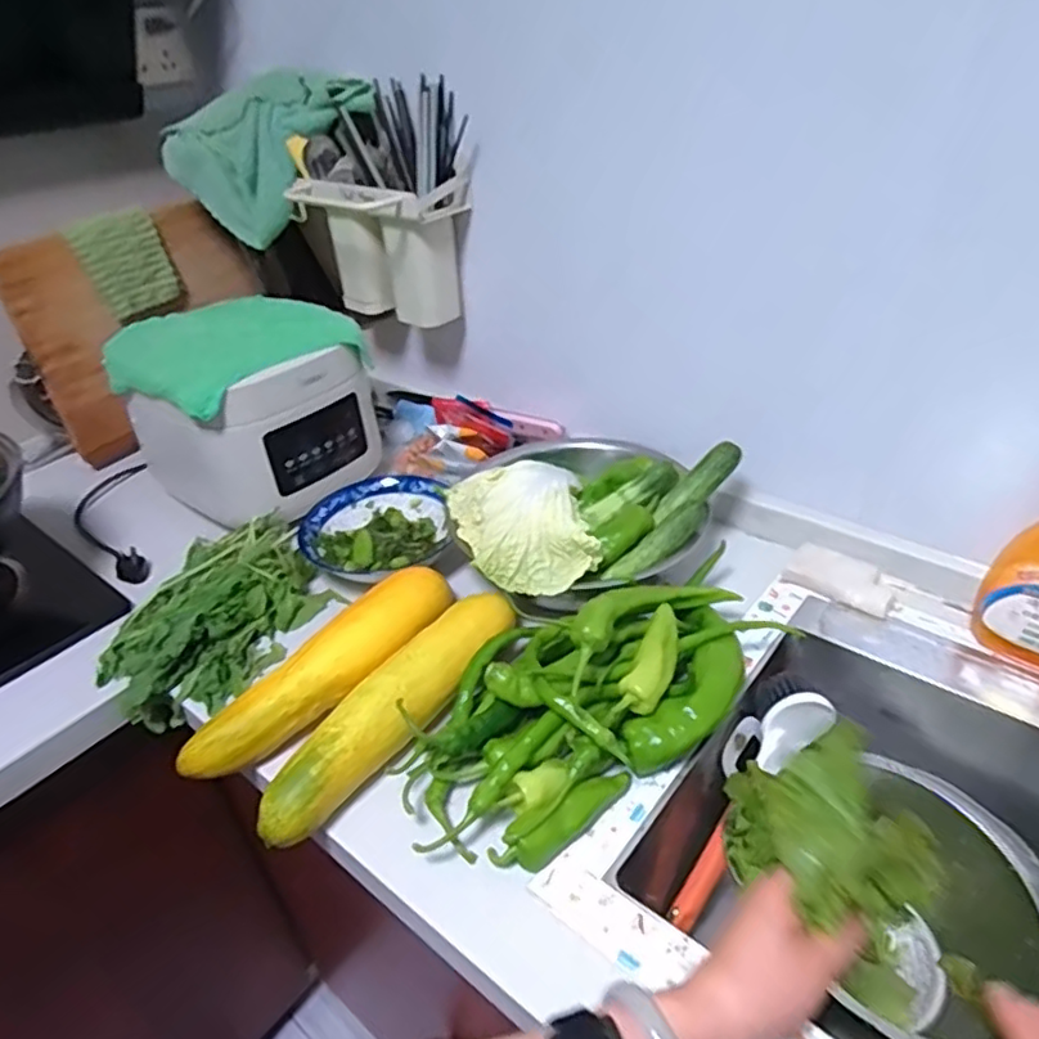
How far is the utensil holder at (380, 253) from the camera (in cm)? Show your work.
Edges: (290, 200), (471, 200)
Physical size ~ 22.4 cm
Apparent size = 471 - 290 = 181 px
Focal length ~ 730 px
Depth = focal length * physical size / apparent size = 730 * 22.4 / 181 = 90.3 cm
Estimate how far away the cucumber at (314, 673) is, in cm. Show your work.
Edges: (189, 778), (439, 574)
Physical size ~ 27.2 cm
Apparent size = sqrt((439 - 189)**2 + (778 - 574)**2) = 323 px
Depth = focal length * physical size / apparent size = 730 * 27.2 / 323 = 61.5 cm
